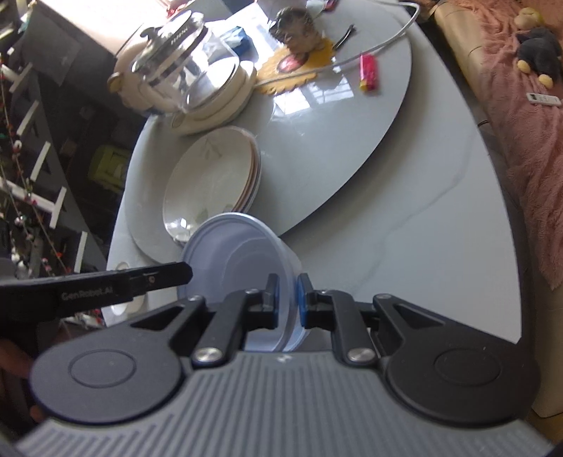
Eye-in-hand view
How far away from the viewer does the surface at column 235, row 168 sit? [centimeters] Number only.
38.0
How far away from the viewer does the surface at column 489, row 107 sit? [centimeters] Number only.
66.0
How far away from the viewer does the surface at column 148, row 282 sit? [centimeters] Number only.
16.6
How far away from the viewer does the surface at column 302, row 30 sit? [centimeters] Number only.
38.6
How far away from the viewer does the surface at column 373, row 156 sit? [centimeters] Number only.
32.4
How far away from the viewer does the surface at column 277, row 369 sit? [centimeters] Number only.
5.2
